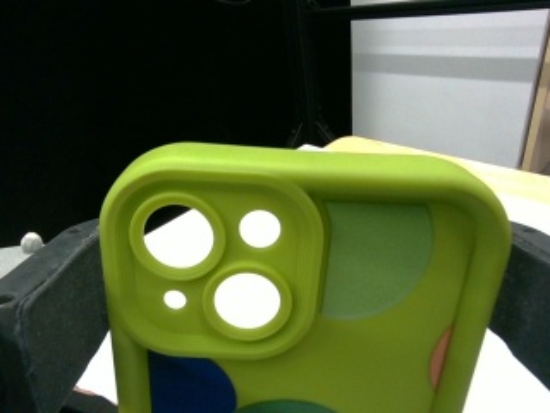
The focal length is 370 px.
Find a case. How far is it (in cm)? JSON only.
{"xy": [301, 291], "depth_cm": 7.2}
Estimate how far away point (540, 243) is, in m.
0.08
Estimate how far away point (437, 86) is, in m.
1.42
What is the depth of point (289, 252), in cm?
7.0
